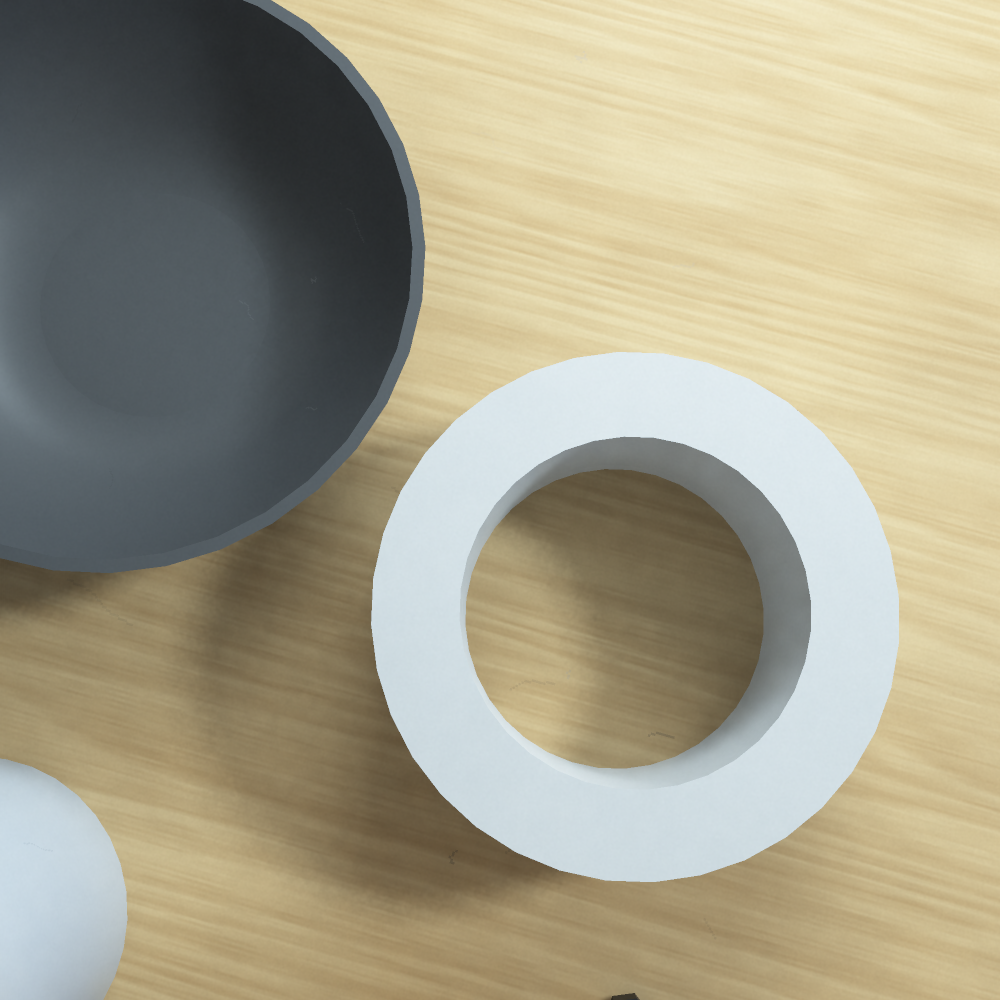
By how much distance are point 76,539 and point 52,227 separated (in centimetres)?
9.0

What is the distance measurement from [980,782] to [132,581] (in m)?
0.220

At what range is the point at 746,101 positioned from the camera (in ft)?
1.085

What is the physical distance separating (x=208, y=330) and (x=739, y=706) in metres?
0.166

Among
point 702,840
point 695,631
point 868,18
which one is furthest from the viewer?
point 868,18

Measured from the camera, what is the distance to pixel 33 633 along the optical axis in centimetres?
31.3

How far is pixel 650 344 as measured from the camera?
1.058 feet

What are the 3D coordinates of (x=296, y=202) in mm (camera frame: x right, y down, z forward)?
(-52, -77, 318)

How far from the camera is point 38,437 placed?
31.0 centimetres

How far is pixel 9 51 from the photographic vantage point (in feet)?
0.987

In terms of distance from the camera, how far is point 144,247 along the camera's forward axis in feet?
1.055

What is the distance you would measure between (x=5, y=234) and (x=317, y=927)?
193 millimetres

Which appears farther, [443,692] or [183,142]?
[183,142]

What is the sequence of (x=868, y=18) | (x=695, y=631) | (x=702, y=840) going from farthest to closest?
(x=868, y=18) > (x=695, y=631) > (x=702, y=840)

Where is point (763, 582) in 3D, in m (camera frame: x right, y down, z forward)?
(0.066, 0.021, 0.310)

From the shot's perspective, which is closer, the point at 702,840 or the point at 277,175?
the point at 702,840

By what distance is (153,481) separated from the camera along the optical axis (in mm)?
307

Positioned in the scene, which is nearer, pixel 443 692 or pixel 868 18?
pixel 443 692

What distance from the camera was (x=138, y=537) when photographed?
28.7 cm

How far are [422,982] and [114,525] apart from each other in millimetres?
134

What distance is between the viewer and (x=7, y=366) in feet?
1.036

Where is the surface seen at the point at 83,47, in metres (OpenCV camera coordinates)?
(-0.103, -0.112, 0.306)

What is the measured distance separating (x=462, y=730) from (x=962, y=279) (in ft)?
0.589
